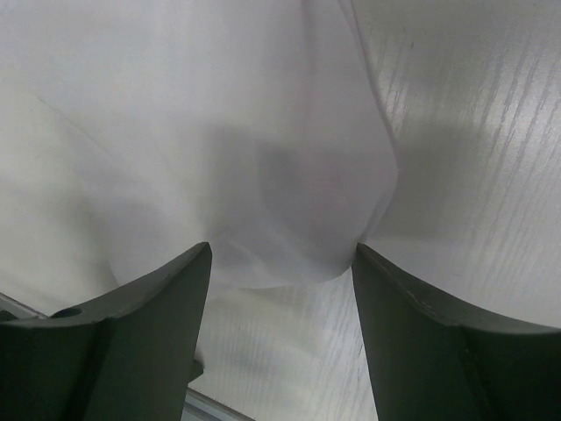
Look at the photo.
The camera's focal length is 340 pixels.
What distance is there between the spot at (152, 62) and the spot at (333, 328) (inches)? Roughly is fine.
7 in

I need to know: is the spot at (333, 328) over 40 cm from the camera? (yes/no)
No

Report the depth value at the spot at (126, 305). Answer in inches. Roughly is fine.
3 in

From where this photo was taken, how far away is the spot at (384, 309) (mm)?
104 mm

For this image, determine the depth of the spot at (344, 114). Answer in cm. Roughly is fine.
15 cm

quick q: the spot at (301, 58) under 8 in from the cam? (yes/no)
Yes

